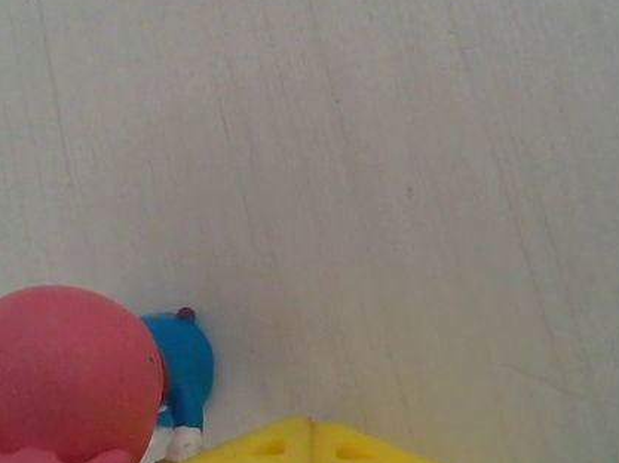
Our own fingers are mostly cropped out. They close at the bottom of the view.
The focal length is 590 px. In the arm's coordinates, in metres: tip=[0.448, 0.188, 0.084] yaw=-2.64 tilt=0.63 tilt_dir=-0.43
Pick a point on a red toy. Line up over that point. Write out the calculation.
Red toy: pixel (48, 389)
Where the gripper would land: (319, 443)
Gap right in the image ≈ -0.017 m
Gap up in the image ≈ 0.015 m
Image right, in the arm's axes = (cos(yaw), sin(yaw)) = (cos(-2.64), sin(-2.64)) = (-0.877, -0.481)
Image up, in the arm's axes = (-sin(yaw), cos(yaw)) = (0.481, -0.877)
Move = gap right × image right + gap up × image up = -0.017 × (-0.877, -0.481) + 0.015 × (0.481, -0.877) = (0.022, -0.005) m
Goal = tip + move = (0.448, 0.188) + (0.022, -0.005) = (0.470, 0.183) m
Length of the move = √(0.022² + (-0.005)²) = 0.023 m
Lined up already (within 0.02 m)? 0.023 ≥ 0.02, so no
